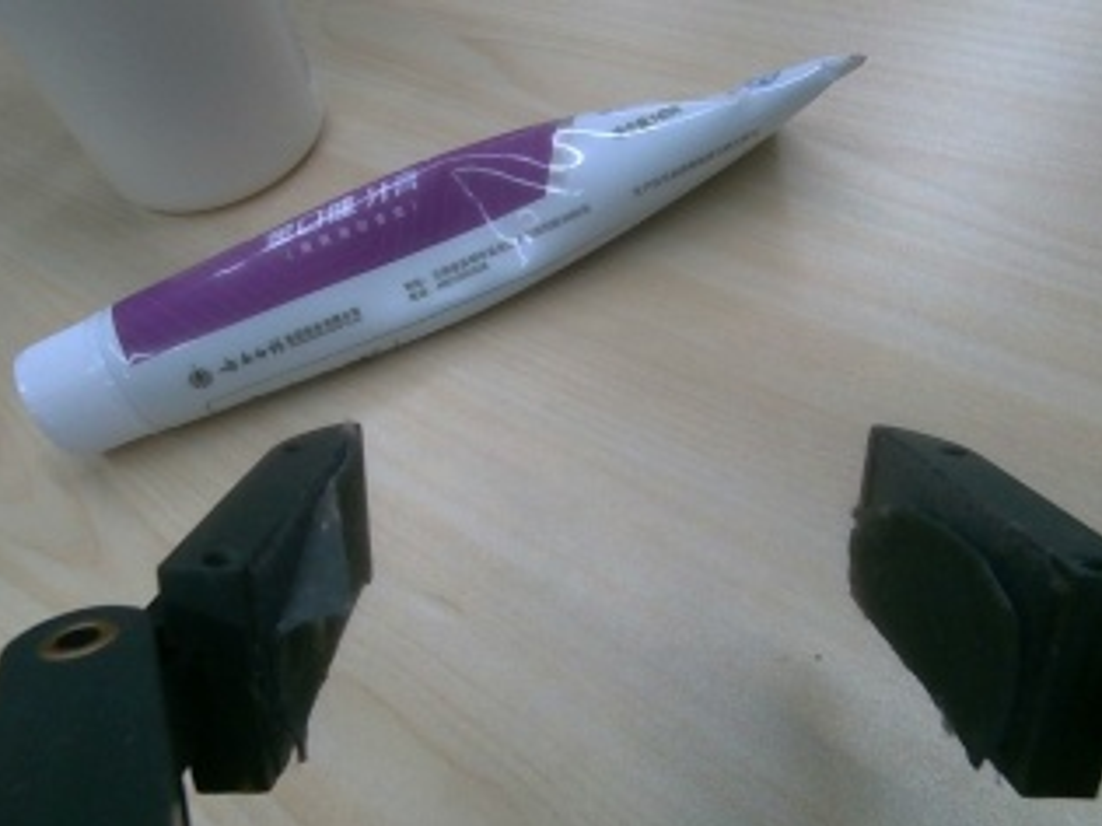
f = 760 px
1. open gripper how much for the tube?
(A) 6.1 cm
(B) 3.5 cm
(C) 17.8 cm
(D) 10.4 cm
B
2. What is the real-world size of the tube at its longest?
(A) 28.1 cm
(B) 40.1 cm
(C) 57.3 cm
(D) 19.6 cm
D
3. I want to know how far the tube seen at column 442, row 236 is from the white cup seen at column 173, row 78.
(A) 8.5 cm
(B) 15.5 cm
A
